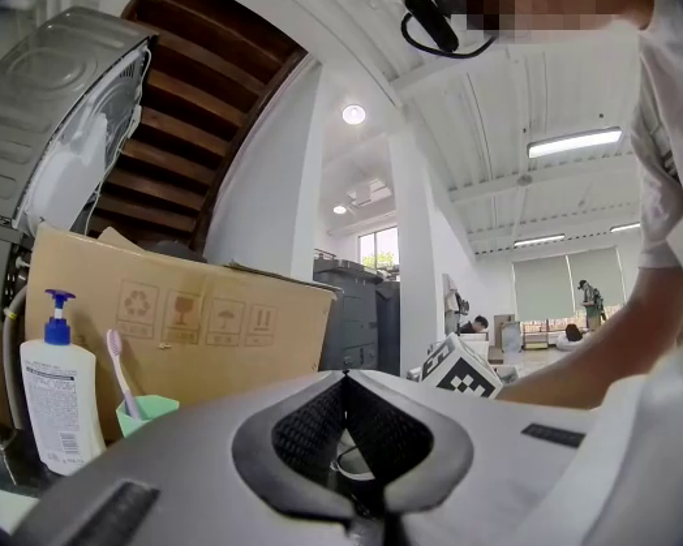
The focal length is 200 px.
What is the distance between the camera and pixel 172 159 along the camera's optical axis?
49.93 inches

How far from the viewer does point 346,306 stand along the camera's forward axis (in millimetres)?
1027

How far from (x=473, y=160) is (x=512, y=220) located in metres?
2.225

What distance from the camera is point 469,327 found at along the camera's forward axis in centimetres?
274.1

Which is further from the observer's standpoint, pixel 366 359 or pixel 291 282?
pixel 366 359

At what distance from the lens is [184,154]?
1.324 m

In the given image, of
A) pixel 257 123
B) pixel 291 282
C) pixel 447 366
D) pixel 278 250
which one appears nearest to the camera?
pixel 447 366

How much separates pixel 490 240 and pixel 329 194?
152.90 inches

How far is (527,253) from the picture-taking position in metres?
4.253

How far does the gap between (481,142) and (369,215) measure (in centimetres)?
188.1

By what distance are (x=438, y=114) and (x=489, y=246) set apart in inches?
169.49

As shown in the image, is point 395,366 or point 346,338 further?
point 395,366

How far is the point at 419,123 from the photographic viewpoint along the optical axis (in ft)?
5.481

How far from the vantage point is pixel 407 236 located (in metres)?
1.364

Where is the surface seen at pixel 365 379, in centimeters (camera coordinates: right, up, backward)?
(1.2, -5.5, -9.4)

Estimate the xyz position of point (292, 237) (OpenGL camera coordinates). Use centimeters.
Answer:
(-17.7, 12.7, -69.3)

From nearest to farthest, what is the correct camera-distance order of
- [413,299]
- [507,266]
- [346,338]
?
[346,338], [413,299], [507,266]

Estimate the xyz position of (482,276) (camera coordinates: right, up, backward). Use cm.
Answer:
(410.6, -13.1, -498.5)

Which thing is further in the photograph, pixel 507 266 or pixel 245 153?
pixel 507 266

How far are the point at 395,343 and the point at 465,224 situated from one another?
3.626m

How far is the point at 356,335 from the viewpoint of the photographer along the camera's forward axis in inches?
41.85

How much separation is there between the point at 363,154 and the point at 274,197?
1.847m

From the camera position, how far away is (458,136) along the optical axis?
1797 mm
